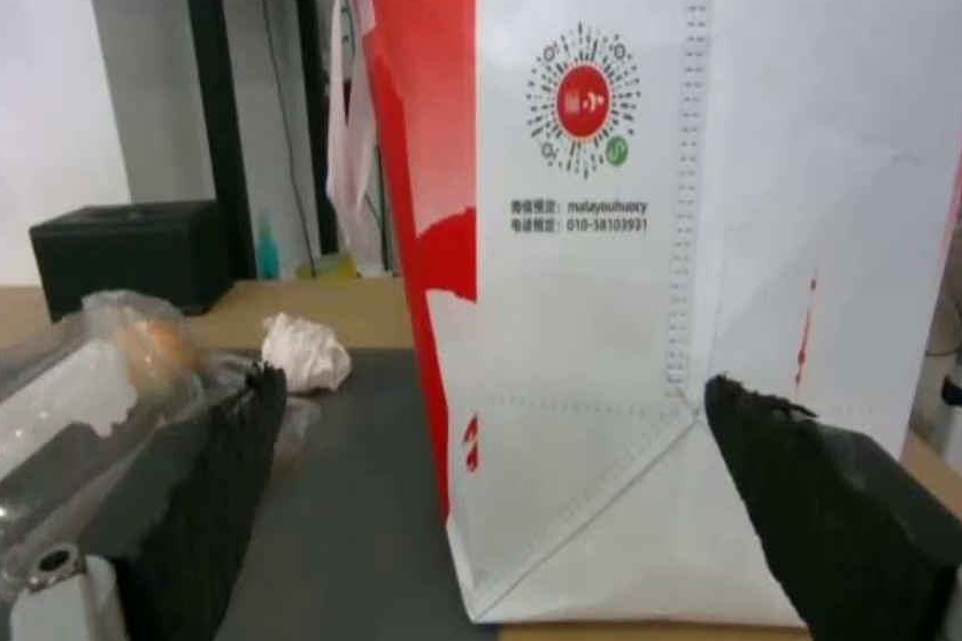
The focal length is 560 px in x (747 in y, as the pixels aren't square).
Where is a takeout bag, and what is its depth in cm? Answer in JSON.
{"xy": [701, 304], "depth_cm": 24.8}
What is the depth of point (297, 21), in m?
1.420
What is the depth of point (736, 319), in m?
0.247
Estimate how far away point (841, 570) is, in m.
0.091
